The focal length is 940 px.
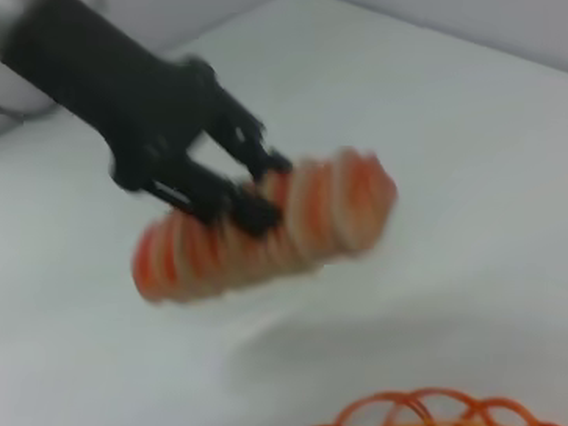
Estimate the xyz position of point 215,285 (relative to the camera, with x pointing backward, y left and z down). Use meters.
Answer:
(-0.428, 0.031, 0.033)

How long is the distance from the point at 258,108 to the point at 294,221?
0.38 metres

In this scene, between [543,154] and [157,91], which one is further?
[543,154]

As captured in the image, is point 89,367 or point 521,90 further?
point 521,90

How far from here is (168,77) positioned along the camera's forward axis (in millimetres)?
393

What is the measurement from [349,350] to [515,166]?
0.17m

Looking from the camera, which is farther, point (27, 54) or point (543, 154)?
point (543, 154)

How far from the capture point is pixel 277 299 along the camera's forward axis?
550 millimetres

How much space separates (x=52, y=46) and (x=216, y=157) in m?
0.35

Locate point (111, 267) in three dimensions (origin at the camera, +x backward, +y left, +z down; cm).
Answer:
(-63.8, 11.7, 3.7)

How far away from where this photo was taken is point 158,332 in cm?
55.9

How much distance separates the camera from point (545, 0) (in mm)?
650

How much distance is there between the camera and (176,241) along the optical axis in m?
0.43

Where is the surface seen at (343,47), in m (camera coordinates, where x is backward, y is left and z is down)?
(-0.820, -0.051, -0.141)

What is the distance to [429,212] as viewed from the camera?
1.896ft

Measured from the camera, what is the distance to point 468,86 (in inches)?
27.29

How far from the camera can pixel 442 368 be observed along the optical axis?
0.47 m

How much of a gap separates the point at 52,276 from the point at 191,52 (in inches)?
13.46

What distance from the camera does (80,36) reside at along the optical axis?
37.8 centimetres

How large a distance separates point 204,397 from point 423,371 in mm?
116

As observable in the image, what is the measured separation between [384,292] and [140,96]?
205mm

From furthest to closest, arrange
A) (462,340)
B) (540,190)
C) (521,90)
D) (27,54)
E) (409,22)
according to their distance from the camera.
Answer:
1. (409,22)
2. (521,90)
3. (540,190)
4. (462,340)
5. (27,54)

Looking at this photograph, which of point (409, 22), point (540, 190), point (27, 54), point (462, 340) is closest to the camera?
point (27, 54)
